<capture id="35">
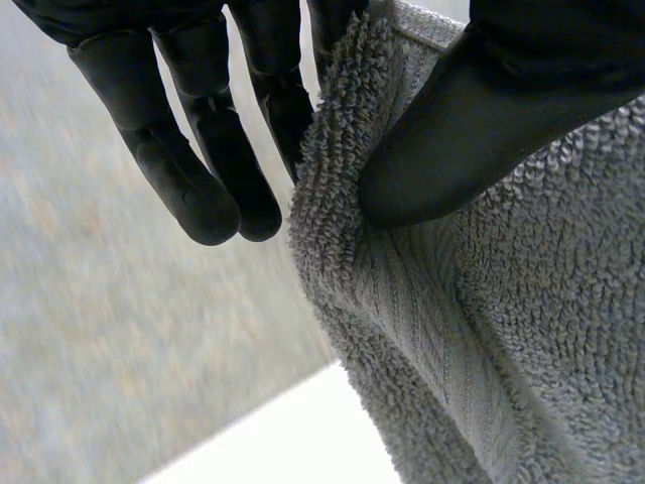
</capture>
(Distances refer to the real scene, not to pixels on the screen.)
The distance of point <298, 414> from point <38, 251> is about 467 mm.
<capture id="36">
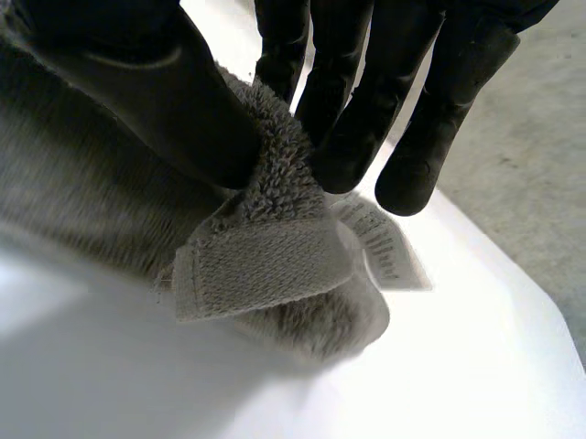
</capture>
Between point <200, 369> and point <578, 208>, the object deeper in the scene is point <578, 208>.
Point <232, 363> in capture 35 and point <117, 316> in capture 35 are 202 mm apart.
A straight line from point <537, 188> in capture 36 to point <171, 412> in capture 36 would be 638 mm long.
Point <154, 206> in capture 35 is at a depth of 634 mm.
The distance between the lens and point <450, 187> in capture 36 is 635 mm.
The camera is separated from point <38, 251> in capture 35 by 577 mm.
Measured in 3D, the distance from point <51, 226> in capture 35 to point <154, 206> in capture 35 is 146 mm.
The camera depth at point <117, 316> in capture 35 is 614 mm.
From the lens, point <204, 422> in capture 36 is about 130 mm away.
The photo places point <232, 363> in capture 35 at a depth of 679 mm.
